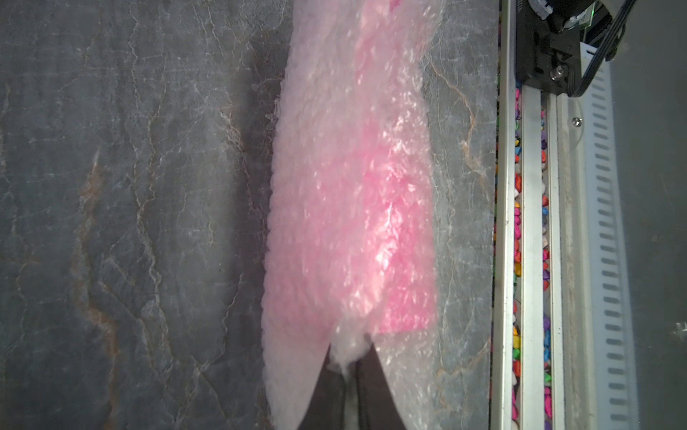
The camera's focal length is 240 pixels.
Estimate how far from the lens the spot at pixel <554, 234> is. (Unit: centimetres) 21.9 cm.
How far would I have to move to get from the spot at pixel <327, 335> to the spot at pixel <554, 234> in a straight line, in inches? 9.5 in.
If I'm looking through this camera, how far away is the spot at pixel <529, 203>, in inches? 8.6 in.
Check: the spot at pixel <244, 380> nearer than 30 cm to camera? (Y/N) Y.
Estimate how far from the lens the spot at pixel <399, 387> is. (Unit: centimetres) 8.7 cm.
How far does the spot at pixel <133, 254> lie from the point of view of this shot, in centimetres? 15.3 cm.
